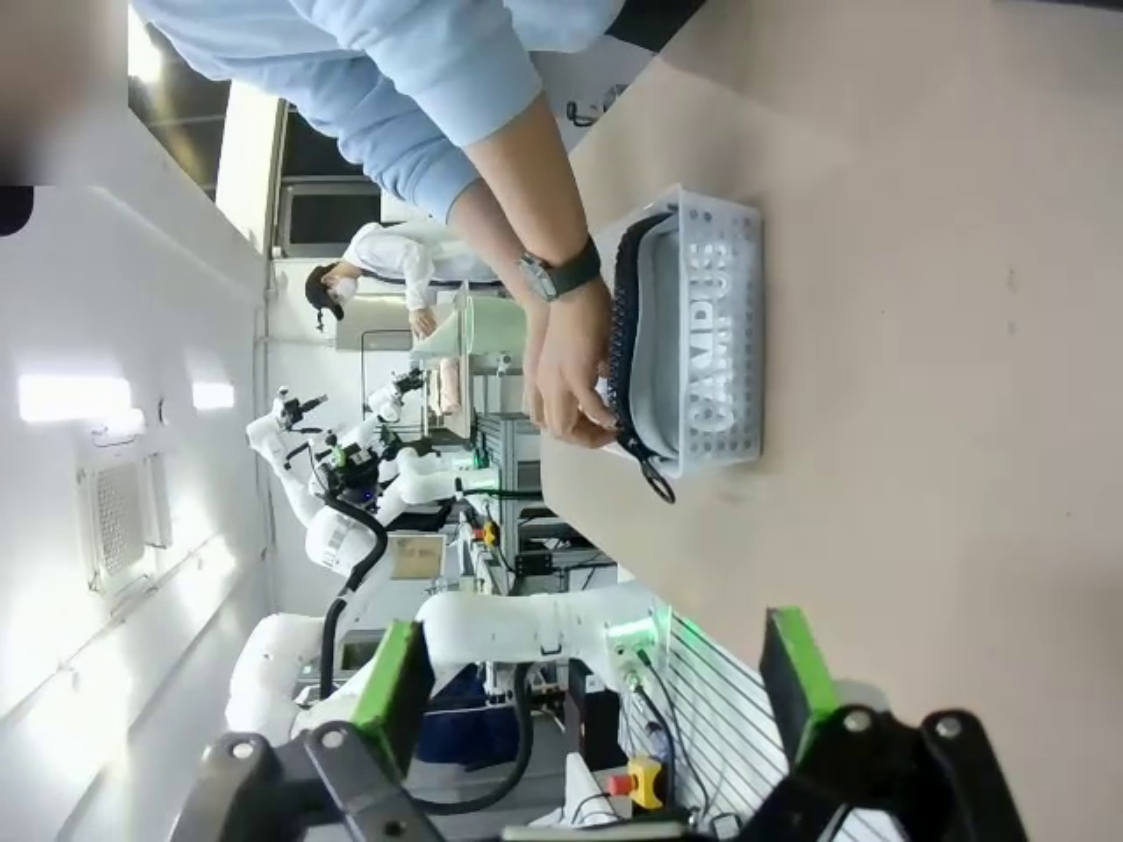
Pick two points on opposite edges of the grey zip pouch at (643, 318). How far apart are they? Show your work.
True size ≈ 19.7 cm
Endpoints: (643, 220), (643, 474)
Size in the image = 474 - 220 = 254 px
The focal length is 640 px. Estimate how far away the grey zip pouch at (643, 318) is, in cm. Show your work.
Depth = focal length · true size / size in the image = 640 · 19.7 / 254 = 49.6 cm
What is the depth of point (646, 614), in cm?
99.0
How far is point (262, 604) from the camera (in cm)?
485.8
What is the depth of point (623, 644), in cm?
96.9
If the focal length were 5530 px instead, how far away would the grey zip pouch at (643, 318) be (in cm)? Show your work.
Depth = focal length · true size / size in the image = 5530 · 19.7 / 254 = 428.9 cm
